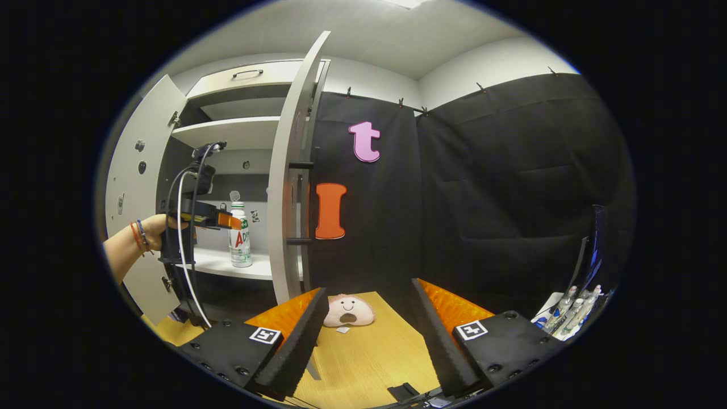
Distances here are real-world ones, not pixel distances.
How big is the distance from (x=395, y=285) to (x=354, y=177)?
0.80 m

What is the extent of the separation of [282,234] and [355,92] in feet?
6.36

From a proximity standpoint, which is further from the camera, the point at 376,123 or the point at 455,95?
the point at 455,95

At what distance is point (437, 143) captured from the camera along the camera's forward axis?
1086 mm

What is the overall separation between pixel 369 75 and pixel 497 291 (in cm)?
257.2

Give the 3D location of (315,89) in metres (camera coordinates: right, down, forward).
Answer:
(-0.146, -0.407, 0.421)

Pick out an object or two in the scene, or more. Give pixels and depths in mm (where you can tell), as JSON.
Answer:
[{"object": "wooden table", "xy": [369, 358]}, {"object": "pink plush toy", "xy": [348, 310], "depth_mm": 621}, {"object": "bottle", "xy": [241, 243], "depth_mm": 430}]

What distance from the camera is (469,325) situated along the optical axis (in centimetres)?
6.2

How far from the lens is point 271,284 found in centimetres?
69.5

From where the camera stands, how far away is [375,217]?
1.03 metres

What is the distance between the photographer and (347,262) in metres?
0.98

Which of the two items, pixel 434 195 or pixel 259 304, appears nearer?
pixel 259 304

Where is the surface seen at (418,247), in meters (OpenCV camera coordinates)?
(0.351, 0.287, 1.113)

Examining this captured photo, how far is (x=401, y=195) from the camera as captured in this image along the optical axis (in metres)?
1.08

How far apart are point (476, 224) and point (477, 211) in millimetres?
82

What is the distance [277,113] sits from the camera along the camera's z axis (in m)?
0.61

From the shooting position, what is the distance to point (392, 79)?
170.8 cm

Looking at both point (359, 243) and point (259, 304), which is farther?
point (359, 243)
